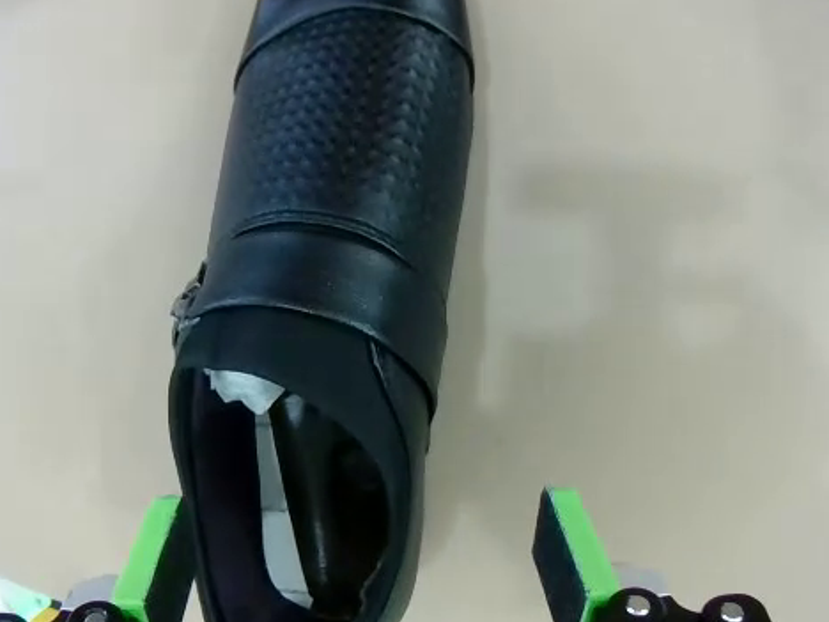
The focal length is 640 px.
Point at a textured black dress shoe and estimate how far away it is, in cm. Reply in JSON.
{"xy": [310, 337], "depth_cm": 14.9}
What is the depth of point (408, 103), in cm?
17.3
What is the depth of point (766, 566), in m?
0.21
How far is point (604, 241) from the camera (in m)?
0.21
